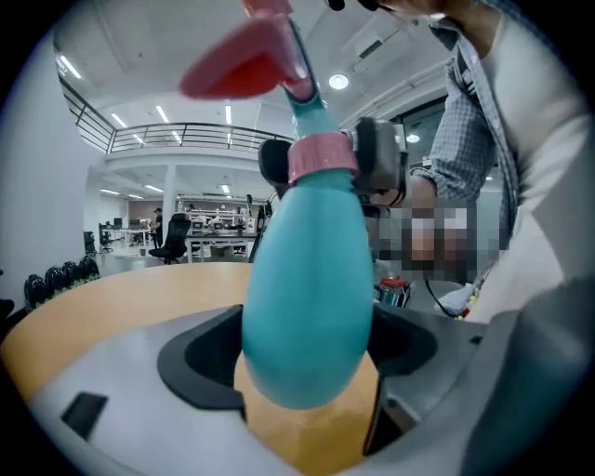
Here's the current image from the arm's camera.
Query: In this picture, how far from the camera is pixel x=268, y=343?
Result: 0.056 metres
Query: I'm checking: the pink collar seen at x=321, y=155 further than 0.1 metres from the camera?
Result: No
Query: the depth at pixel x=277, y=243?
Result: 0.064 metres
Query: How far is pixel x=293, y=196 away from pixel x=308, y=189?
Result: 0.008 metres
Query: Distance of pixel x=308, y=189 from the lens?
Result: 0.069 metres
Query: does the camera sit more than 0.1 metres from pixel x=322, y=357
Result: No
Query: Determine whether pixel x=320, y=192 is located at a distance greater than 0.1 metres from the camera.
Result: No
